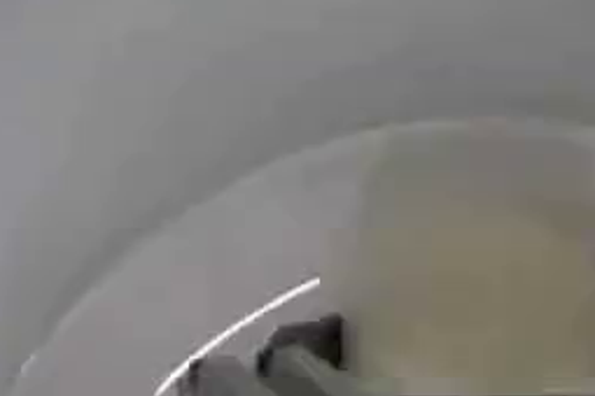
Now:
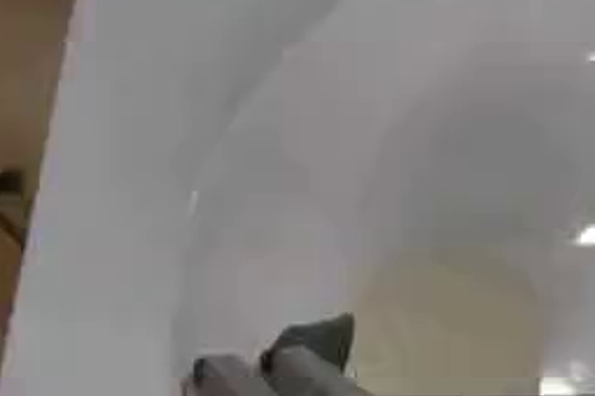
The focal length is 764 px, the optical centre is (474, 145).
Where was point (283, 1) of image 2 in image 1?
[56, 257]
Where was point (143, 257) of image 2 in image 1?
out of view
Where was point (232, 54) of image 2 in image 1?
[0, 328]
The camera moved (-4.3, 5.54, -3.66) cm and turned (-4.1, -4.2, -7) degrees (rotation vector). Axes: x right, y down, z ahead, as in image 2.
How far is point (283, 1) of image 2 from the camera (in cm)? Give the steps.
Match in image 1: (56, 257)
Lens distortion: small
With the camera's turn undone = (56, 257) rotated by (4.1, 4.2, 7) degrees = (121, 153)
Shift in x = 121 - 283 = -162 px
Pixels from centre = 121 - 474 = -353 px
Depth = (focal length * move right - pixels from centre * move ahead) / shift = (764 * (-4.3) - (-353) * (-3.66)) / (-162) = (-3285.2 - 1291.98) / (-162) = -4577.18 / (-162) = 28.3 cm
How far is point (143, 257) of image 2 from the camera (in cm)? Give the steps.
Match in image 1: out of view, so can't triangulate
Depth by eye ≈ 28.8 cm
